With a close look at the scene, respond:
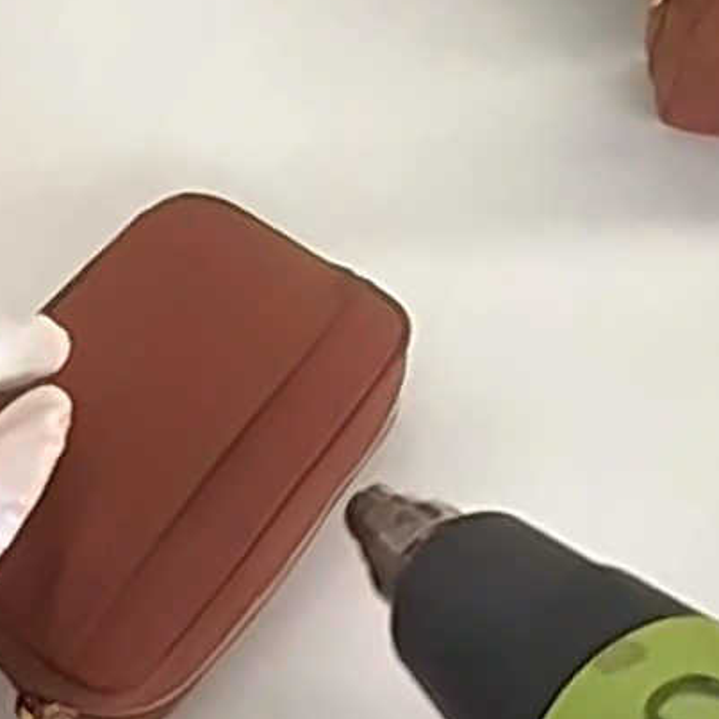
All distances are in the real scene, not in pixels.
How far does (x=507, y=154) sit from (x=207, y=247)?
0.19 m

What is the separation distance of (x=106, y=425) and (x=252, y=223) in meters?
0.11

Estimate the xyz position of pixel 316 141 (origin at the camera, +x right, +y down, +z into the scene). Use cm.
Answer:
(-2.1, -10.7, 61.3)

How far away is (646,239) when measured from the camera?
58.8cm

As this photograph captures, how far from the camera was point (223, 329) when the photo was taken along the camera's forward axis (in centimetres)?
46.1

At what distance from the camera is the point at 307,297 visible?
476mm

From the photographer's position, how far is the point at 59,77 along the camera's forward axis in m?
0.63

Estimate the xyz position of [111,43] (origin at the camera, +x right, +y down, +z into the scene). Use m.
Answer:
(-0.129, -0.165, 0.635)

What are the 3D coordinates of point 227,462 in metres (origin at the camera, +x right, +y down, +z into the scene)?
(-0.047, 0.036, 0.441)

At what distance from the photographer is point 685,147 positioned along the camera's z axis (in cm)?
60.3

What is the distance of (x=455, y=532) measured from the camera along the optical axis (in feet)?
1.16

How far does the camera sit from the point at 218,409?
1.465 feet

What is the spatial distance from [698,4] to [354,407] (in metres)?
0.22

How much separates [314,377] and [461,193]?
0.18 meters

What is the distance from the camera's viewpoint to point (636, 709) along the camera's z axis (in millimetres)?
276

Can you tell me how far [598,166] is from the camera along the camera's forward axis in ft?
1.99

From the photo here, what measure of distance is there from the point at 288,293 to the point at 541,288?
0.15 meters

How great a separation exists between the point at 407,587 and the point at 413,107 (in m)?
0.33
